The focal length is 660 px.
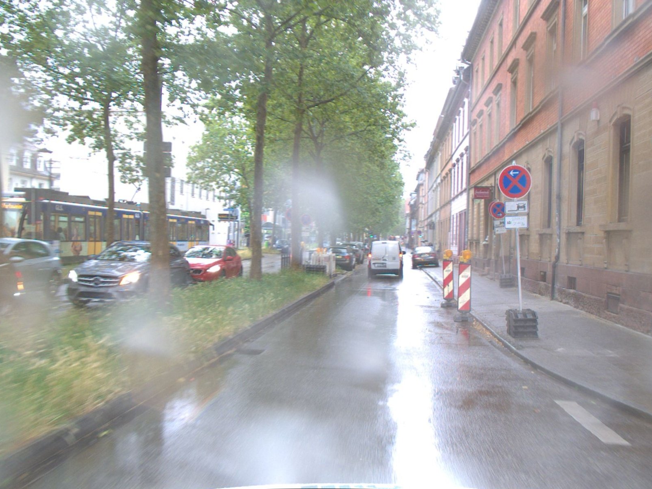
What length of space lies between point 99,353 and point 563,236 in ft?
45.2

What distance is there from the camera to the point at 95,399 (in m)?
5.64

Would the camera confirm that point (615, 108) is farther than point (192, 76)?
No

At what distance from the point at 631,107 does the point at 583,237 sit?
6.83 m

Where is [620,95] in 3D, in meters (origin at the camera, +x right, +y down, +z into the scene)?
(4.06, -1.96, 9.12)

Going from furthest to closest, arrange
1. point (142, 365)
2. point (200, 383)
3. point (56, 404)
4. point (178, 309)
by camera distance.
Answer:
point (178, 309)
point (200, 383)
point (142, 365)
point (56, 404)

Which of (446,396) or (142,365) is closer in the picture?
(142,365)

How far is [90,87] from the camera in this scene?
76.7ft

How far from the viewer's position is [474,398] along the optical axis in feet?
47.9

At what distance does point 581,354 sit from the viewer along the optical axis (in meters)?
9.56

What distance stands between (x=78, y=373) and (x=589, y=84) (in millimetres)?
7528

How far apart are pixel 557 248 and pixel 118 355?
13790 millimetres

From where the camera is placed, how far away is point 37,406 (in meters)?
5.03

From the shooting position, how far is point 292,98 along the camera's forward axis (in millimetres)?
24299

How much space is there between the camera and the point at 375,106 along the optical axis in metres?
29.1

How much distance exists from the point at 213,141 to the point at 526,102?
33.7m

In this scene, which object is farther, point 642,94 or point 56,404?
point 642,94

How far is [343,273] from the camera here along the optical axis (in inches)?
1389

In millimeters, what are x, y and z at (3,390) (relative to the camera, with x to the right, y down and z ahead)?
(-2540, 1100, 5162)

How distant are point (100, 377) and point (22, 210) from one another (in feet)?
79.5

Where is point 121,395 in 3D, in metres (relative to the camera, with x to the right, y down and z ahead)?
(-1.91, 1.34, 6.13)

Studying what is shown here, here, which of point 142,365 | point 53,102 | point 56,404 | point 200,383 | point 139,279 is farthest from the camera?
point 53,102

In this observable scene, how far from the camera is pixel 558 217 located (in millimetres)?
17597
